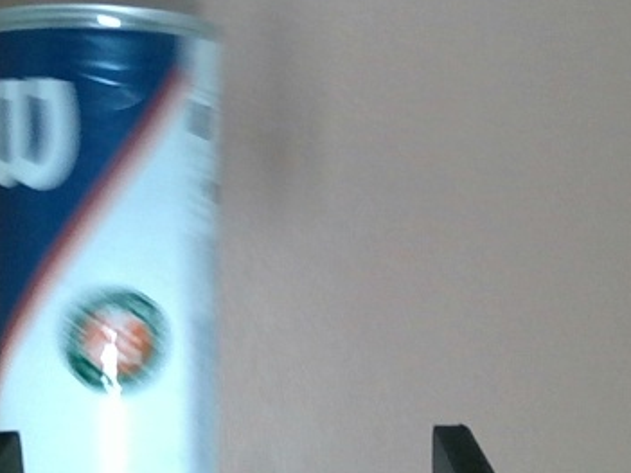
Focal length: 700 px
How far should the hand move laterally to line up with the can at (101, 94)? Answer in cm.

left 3.1

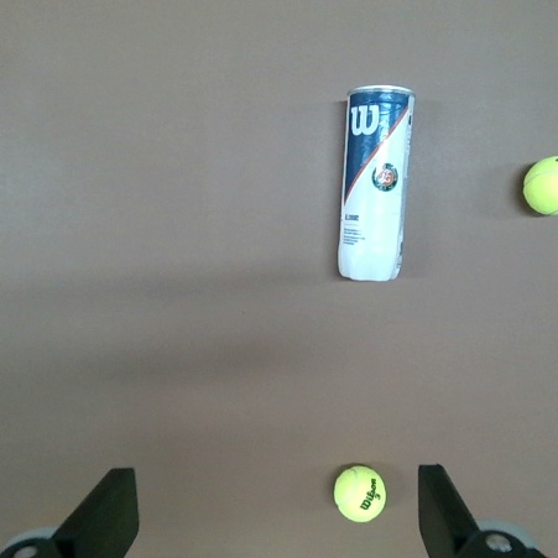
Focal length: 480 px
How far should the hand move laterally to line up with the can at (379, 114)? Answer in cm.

right 8.8

